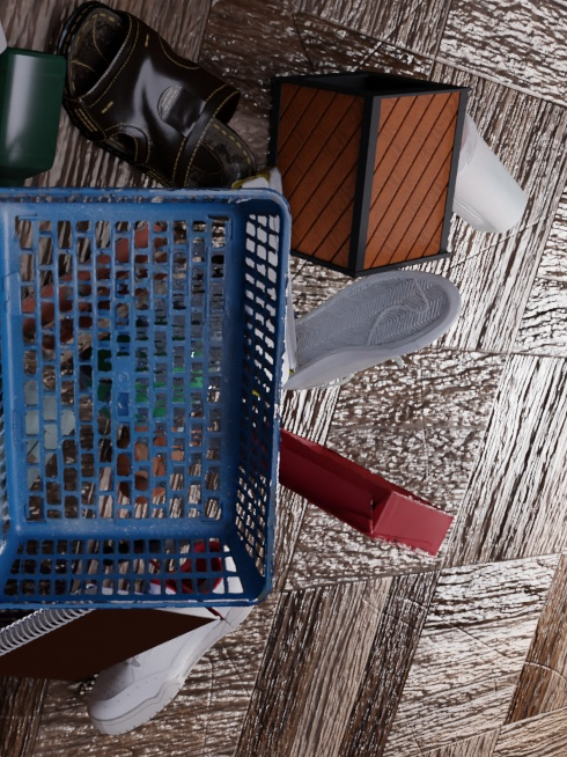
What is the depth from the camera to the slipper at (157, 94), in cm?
95.3
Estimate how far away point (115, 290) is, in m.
0.96
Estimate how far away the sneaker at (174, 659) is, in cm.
115.6
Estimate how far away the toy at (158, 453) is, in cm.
108.7
